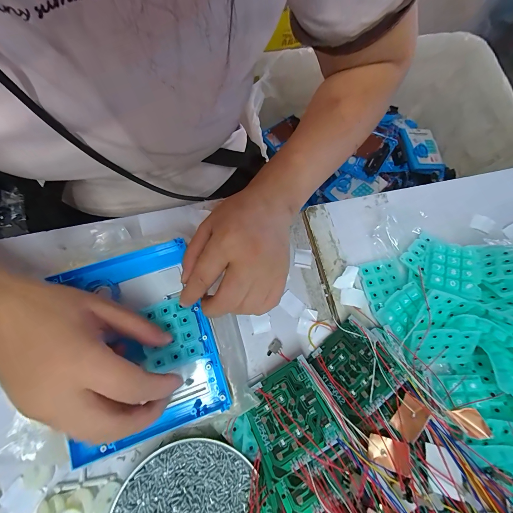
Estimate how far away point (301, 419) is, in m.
0.225
